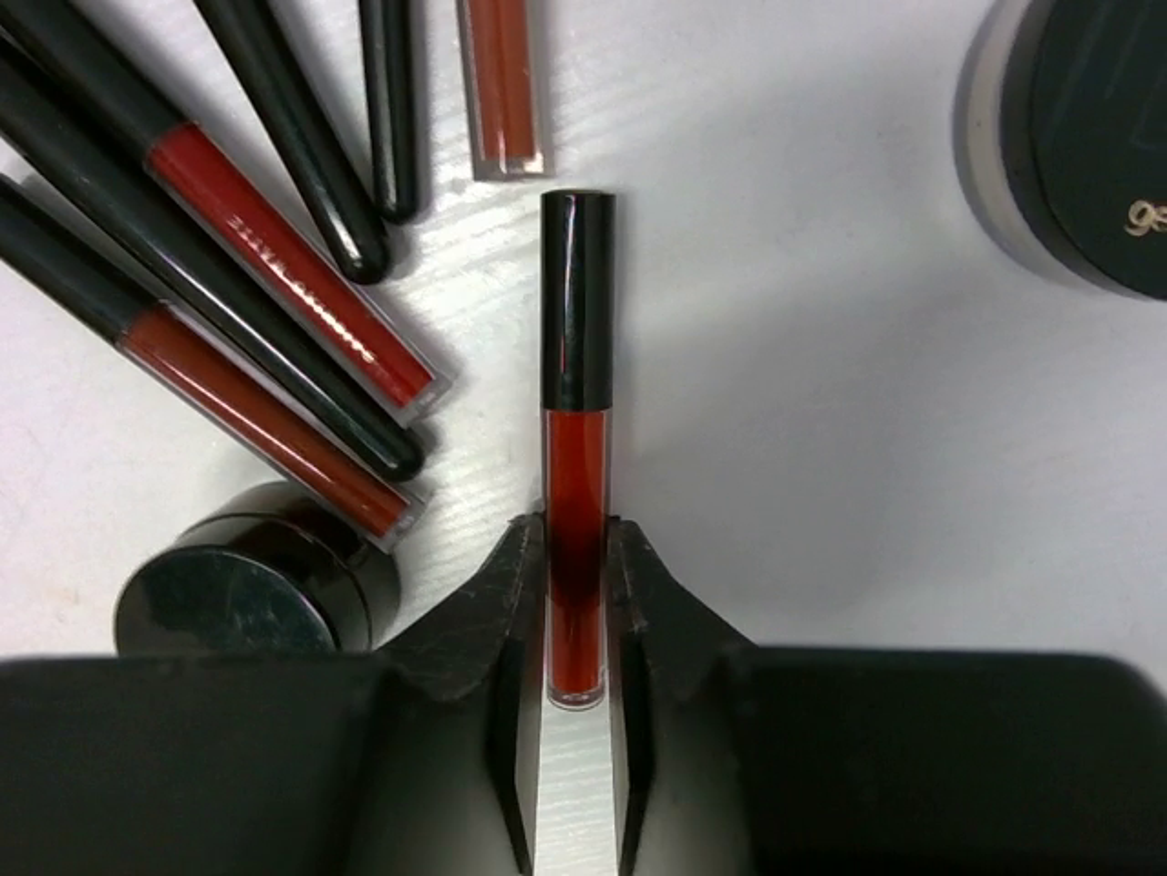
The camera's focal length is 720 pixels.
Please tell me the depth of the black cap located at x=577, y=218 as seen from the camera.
That's 122 millimetres.
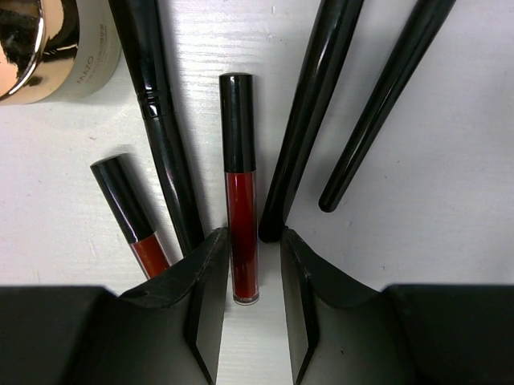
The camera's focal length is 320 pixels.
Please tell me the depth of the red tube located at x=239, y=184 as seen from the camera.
That's 131 millimetres.
